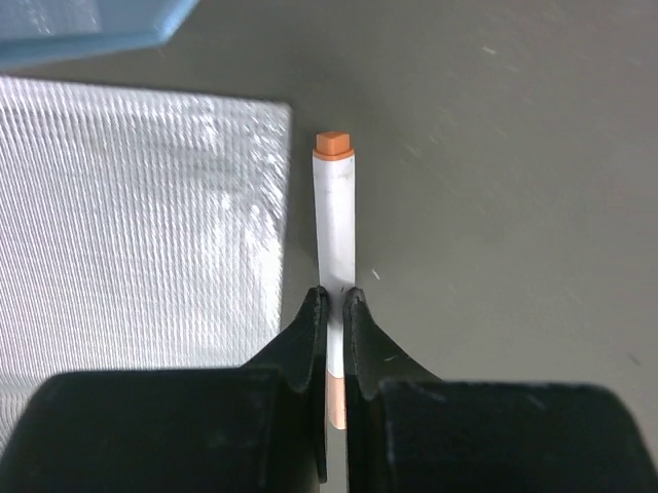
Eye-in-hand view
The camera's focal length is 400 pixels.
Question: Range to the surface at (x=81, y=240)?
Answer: 16.1 centimetres

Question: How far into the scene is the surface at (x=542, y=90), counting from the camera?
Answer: 12.9 centimetres

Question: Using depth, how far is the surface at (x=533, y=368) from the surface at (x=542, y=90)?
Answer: 12.2 centimetres

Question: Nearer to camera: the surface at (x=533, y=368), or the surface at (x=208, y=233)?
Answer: The surface at (x=208, y=233)

